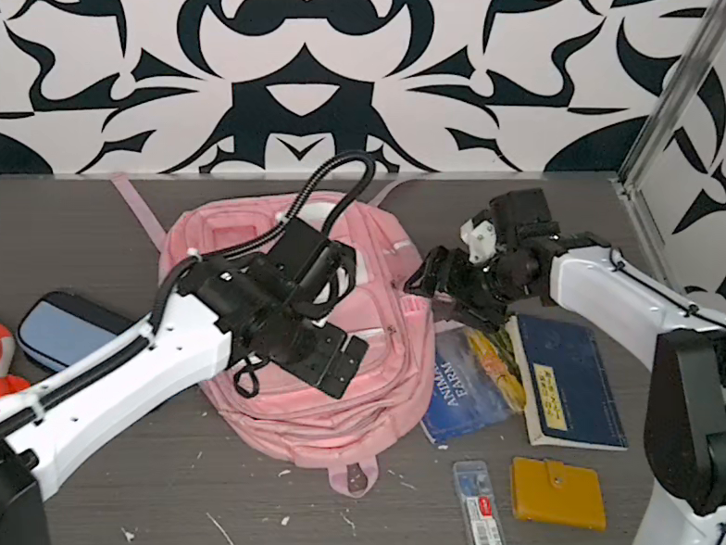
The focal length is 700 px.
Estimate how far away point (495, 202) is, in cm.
82.9
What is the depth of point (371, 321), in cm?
97.6
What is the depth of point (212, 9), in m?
1.047
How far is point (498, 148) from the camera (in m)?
1.258
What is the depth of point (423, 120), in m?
1.207
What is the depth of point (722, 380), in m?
0.560
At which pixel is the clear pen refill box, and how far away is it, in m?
(479, 508), 0.855 m
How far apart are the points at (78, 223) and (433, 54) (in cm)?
65.5
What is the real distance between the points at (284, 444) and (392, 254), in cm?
36.2
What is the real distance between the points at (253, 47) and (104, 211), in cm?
38.2
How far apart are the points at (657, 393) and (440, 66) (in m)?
0.709
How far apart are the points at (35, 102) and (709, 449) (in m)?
1.046
